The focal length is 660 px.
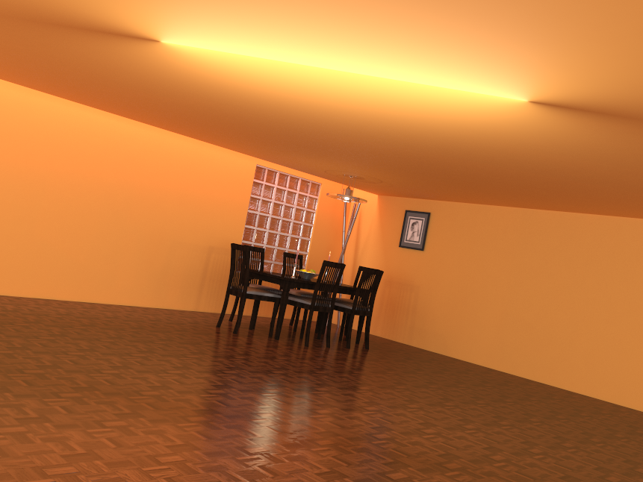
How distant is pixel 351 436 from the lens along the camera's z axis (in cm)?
323

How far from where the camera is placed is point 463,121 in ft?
12.0

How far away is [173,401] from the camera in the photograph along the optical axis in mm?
3266

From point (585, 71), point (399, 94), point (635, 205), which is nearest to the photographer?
point (585, 71)

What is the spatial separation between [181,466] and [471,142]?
2710 millimetres

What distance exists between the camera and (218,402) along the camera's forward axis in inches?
134

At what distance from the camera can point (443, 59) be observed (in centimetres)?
269

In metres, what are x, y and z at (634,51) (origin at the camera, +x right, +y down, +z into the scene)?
(1.06, -0.64, 2.25)

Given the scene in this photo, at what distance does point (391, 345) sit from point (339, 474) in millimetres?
4803

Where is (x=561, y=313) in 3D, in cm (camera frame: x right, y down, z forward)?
(235, 71, 652)

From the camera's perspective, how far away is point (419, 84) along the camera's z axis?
3111 mm

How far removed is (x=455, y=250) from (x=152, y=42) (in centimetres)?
494

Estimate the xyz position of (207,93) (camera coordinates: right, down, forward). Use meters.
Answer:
(-0.72, -0.93, 4.17)

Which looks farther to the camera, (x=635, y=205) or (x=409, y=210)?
(x=409, y=210)

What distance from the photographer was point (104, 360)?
152 inches

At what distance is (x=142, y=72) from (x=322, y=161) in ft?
8.51

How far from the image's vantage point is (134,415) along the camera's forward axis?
2903mm

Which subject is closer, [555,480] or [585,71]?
[585,71]

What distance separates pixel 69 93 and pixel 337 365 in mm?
2992

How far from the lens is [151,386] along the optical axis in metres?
3.47

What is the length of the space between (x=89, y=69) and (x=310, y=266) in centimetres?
455

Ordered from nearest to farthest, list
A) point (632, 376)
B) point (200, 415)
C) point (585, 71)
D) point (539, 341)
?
1. point (585, 71)
2. point (200, 415)
3. point (632, 376)
4. point (539, 341)

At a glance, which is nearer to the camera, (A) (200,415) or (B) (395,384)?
(A) (200,415)
